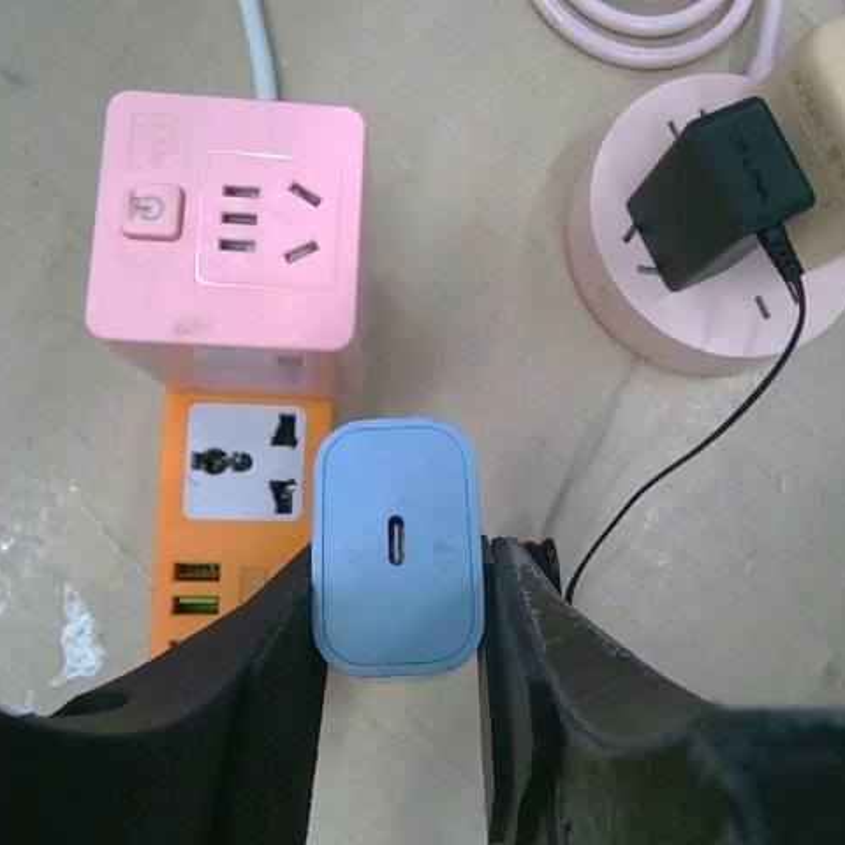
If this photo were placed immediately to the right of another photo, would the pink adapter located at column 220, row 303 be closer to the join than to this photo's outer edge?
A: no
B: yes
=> B
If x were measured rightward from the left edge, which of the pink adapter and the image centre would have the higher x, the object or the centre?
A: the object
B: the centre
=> B
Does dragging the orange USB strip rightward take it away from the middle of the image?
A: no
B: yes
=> A
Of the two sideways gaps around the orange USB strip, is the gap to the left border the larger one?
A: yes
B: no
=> B
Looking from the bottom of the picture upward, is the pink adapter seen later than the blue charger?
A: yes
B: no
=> A
